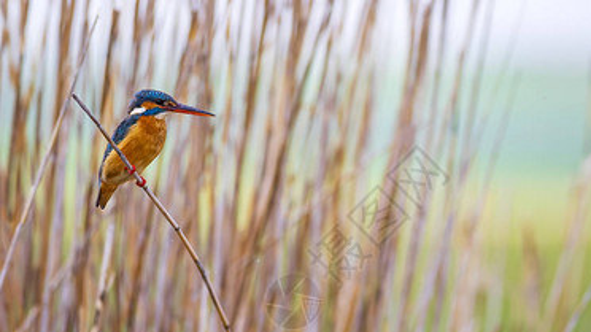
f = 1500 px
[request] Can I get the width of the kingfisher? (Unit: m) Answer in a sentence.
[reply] To fit around the kingfisher, the fingers should spread 0.05 m.
